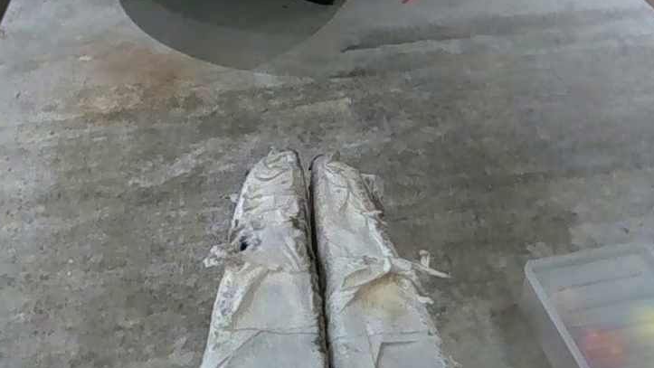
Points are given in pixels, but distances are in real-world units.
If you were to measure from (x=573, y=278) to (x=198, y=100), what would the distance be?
722 millimetres

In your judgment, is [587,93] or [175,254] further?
[587,93]

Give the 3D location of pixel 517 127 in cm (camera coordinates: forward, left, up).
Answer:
(109.2, -33.4, 9.8)

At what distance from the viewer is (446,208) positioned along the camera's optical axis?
95.4cm

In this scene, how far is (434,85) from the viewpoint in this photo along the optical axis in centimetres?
117.3

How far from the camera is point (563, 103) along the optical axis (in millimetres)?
1144

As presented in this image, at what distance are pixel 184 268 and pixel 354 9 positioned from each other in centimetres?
78.8

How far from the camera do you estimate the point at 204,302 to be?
0.82m

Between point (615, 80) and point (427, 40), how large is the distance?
36.6cm

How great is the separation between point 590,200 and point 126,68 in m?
0.91

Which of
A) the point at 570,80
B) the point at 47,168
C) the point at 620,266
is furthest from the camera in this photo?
the point at 570,80

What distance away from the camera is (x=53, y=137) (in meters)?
1.04

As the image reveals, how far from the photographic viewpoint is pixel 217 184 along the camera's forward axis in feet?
3.20

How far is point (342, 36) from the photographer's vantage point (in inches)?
50.89

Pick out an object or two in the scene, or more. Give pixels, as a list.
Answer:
- clear box (565,360)

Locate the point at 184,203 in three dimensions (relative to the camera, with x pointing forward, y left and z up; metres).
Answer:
(0.944, 0.239, -0.034)

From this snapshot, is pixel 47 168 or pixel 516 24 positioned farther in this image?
pixel 516 24

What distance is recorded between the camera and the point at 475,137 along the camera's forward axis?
106.9 centimetres
